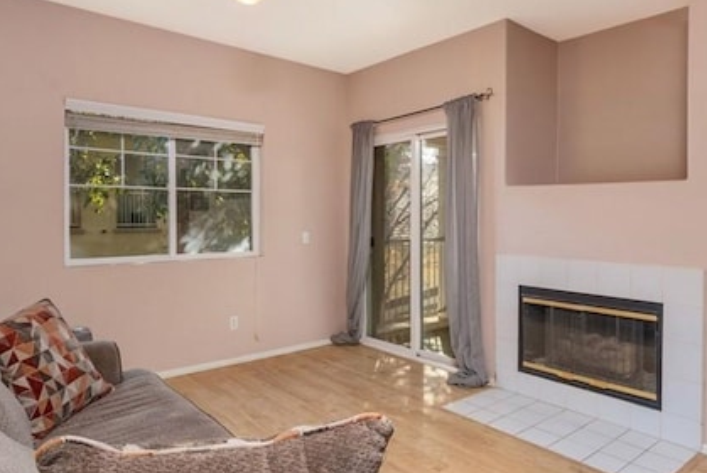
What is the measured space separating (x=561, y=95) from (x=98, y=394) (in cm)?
388

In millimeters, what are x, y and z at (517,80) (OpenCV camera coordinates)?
(1265, -1199, 3697)

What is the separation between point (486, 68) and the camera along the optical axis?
3734mm

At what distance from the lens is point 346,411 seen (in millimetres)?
3358

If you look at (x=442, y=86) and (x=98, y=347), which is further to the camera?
(x=442, y=86)

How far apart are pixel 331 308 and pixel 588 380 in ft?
8.70

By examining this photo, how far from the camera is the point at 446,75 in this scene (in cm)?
407

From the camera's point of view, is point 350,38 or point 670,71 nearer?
point 670,71

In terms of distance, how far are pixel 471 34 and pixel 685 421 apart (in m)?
3.05

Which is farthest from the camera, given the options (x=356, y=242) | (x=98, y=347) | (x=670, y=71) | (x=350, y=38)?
(x=356, y=242)

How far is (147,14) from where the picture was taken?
3.76 meters

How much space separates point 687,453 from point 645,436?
0.83 feet

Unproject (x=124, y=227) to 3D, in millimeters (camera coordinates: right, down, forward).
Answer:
(-1752, -75, 4034)

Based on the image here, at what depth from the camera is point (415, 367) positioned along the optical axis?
4274mm

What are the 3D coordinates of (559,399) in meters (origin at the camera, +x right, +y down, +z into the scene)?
(1.43, 1.12, 3.32)

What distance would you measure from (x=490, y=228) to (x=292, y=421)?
1990 millimetres

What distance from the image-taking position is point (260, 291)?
4654 millimetres

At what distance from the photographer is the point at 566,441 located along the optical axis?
9.17 feet

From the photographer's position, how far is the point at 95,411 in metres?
2.26

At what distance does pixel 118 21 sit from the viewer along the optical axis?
12.7ft

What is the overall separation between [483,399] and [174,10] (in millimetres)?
3538

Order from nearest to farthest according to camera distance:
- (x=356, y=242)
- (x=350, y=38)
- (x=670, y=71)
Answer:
(x=670, y=71) → (x=350, y=38) → (x=356, y=242)

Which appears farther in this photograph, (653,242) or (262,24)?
(262,24)
